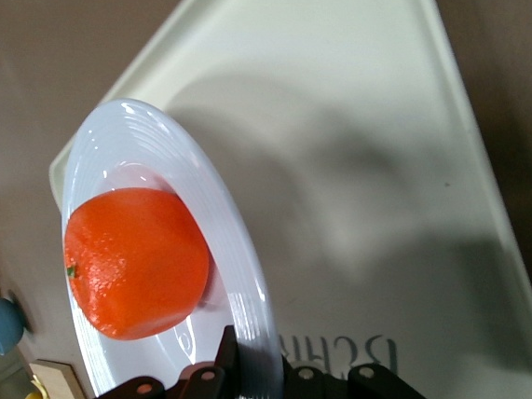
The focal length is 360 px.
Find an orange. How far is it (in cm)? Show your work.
Location: (136, 249)
Endpoints: (108, 192), (163, 329)
Size in the image = sqrt((163 - 108)^2 + (329 - 192)^2) = 148 px
True size: about 7.2 cm
Depth = focal length * true size / size in the image = 360 * 7.2 / 148 = 17.5 cm
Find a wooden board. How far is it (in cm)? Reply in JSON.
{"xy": [58, 378], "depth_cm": 65.4}
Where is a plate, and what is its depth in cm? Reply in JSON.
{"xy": [128, 144], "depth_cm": 18.2}
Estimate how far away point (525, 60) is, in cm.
10.9
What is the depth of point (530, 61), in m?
0.108
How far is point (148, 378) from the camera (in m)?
0.114
